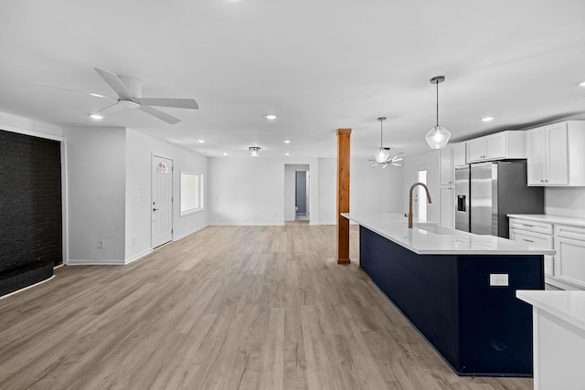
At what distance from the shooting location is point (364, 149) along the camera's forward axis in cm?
796

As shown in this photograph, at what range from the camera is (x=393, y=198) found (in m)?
10.3

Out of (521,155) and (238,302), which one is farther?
(521,155)

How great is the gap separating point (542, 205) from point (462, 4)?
175 inches

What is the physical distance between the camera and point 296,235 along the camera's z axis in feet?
26.8

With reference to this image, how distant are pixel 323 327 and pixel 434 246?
132cm

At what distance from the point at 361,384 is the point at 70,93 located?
3959 mm

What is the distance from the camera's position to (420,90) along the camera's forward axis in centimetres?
312

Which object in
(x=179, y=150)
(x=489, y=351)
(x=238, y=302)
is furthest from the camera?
(x=179, y=150)

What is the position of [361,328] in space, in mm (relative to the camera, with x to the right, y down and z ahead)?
(650, 1257, 2766)

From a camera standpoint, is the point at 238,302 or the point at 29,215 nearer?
the point at 238,302

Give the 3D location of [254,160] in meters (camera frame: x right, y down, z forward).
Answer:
(-1.29, -1.18, 9.97)

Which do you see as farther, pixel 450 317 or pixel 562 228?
pixel 562 228

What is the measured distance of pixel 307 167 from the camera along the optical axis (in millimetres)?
11430

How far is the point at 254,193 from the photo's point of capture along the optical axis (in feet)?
32.8

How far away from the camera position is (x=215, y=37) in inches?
80.7

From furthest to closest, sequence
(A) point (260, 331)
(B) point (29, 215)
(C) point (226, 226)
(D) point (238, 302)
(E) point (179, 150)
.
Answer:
(C) point (226, 226)
(E) point (179, 150)
(B) point (29, 215)
(D) point (238, 302)
(A) point (260, 331)

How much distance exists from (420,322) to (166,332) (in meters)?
2.32

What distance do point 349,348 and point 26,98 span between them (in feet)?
14.2

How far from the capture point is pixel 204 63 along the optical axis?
2.46 metres

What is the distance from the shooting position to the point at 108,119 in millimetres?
4414

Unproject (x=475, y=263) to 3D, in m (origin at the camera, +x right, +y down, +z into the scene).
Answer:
(1.32, 0.49, 2.11)

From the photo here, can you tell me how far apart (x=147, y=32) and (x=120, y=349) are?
8.02ft
